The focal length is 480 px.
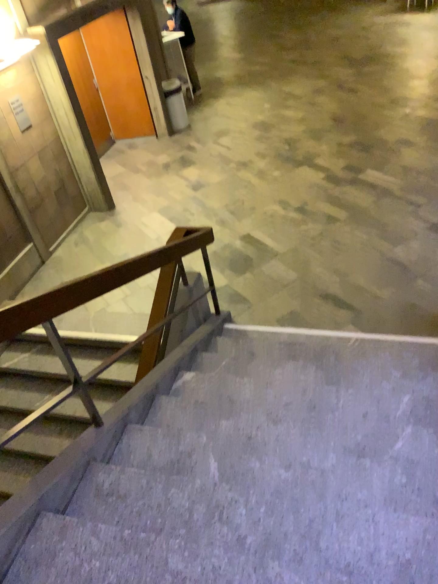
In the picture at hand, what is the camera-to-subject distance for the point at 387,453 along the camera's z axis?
87.0 inches

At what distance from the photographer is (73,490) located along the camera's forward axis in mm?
2109

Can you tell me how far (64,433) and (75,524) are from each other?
8.24 ft

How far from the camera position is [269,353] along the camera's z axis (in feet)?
11.2

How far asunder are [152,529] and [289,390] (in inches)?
49.4

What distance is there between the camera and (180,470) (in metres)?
2.22

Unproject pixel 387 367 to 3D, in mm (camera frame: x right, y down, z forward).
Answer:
(1070, 513, 3051)

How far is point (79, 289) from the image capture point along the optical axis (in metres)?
2.25

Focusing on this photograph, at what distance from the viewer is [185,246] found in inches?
126

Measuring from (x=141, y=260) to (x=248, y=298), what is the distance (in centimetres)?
189

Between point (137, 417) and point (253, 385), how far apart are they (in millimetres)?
727

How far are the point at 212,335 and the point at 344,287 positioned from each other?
4.53ft

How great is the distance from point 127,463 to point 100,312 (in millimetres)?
2755

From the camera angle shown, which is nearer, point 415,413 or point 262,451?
point 262,451

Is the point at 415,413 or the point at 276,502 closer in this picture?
the point at 276,502

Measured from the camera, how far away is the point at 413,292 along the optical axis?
13.7ft

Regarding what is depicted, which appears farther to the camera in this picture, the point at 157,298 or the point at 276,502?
the point at 157,298

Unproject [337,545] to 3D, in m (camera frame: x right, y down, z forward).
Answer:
(0.43, 0.94, 1.75)

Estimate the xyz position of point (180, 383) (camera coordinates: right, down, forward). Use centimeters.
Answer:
(-24, 62, 306)

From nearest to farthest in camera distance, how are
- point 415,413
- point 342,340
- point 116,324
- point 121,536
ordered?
point 121,536 → point 415,413 → point 342,340 → point 116,324

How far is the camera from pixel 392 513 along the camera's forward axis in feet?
6.05

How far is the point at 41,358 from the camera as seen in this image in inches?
186

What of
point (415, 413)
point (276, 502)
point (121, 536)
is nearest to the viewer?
point (121, 536)
